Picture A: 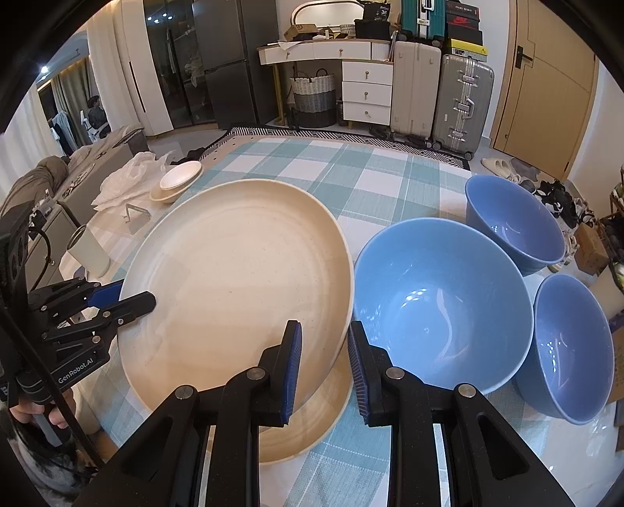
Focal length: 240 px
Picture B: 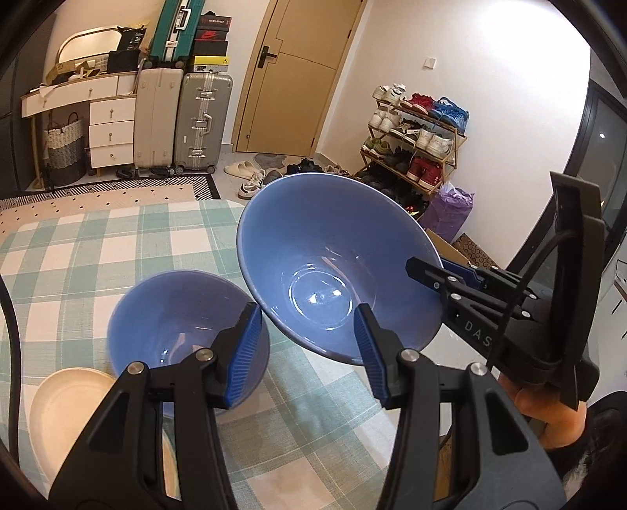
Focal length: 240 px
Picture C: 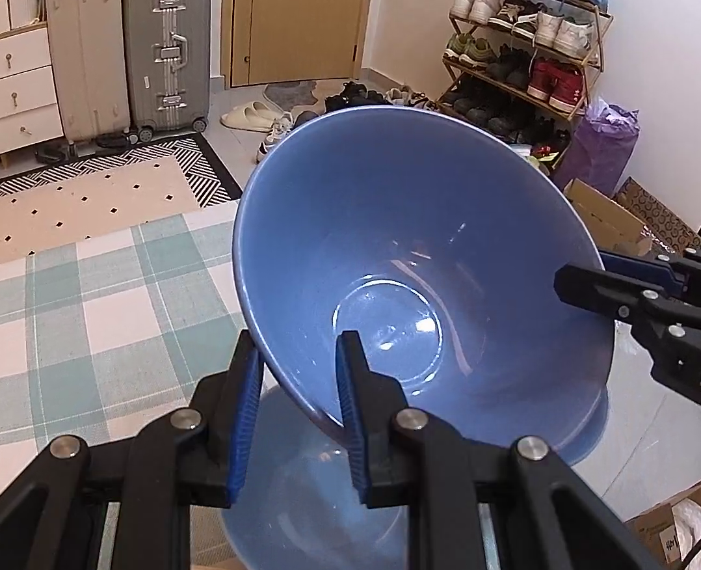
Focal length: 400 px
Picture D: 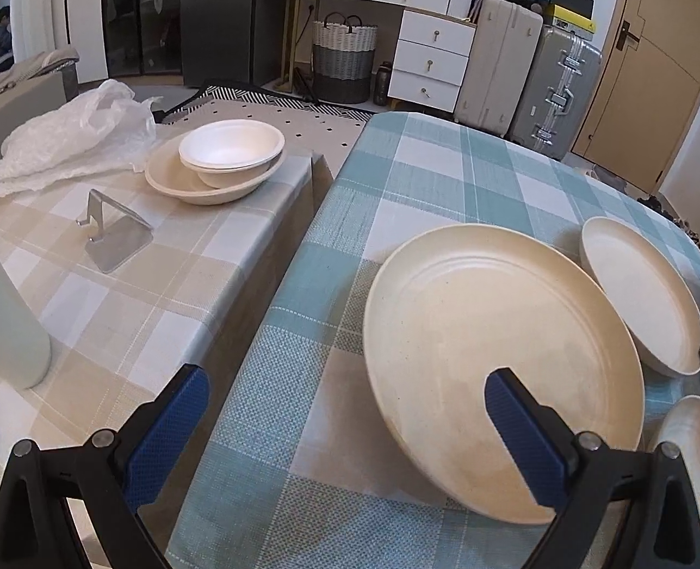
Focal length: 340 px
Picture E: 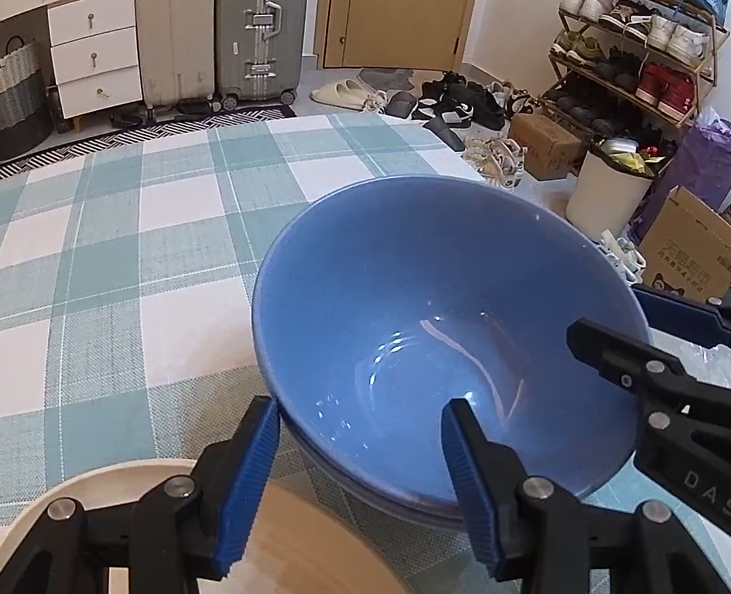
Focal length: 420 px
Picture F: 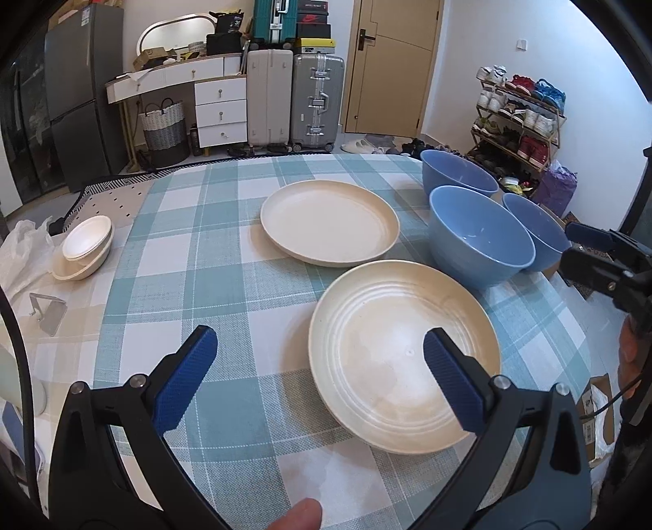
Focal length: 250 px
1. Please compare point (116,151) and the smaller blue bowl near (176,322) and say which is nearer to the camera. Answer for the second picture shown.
smaller blue bowl near (176,322)
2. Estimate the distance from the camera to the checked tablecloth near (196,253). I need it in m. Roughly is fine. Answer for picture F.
0.37
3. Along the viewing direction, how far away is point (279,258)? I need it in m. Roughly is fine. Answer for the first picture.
0.17
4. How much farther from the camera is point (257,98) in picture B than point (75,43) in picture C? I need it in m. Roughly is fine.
1.06
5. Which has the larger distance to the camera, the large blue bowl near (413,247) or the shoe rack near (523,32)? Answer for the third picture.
shoe rack
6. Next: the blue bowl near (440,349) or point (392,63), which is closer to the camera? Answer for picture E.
blue bowl near (440,349)
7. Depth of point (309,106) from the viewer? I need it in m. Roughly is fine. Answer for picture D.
1.87
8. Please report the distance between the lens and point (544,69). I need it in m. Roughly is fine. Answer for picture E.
2.19
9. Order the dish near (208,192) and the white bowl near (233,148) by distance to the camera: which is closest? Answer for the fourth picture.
dish
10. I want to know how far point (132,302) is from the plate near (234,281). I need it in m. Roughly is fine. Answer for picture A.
0.09
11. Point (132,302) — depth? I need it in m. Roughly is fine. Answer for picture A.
0.15
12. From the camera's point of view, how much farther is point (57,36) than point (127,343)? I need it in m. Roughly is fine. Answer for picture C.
0.71
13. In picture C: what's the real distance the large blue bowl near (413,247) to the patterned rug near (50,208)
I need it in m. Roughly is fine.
1.84
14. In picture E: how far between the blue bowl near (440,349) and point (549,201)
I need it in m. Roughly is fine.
1.76
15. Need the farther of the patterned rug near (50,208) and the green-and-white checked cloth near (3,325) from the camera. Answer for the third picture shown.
patterned rug
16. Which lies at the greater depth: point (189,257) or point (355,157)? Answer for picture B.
point (355,157)
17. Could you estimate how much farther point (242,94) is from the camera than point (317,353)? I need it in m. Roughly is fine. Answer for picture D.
1.67
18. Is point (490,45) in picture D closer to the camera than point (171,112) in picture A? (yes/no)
Yes
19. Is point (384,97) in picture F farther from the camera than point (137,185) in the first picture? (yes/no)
Yes
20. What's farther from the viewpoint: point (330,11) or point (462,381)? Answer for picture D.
point (330,11)
